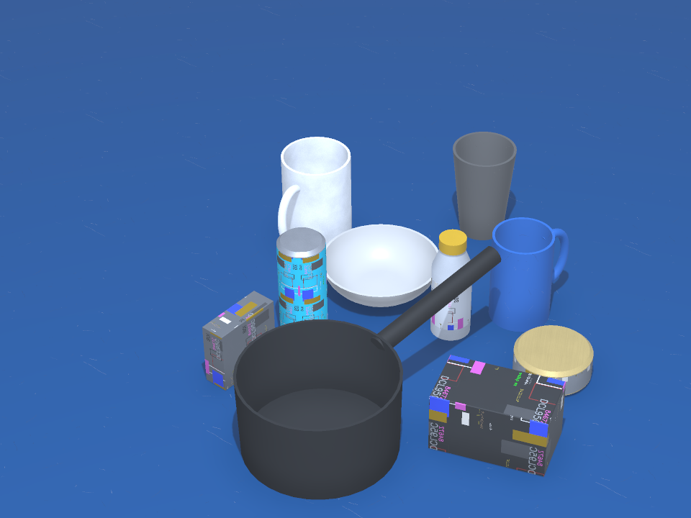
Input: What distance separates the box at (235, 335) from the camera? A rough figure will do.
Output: 179 cm
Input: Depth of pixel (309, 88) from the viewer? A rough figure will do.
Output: 230 cm
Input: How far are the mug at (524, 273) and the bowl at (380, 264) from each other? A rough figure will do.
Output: 21 cm
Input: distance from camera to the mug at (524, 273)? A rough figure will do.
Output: 184 cm
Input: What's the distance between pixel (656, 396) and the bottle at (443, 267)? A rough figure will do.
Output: 26 cm
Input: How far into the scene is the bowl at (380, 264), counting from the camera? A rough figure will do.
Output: 198 cm
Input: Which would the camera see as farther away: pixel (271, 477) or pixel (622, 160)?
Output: pixel (622, 160)
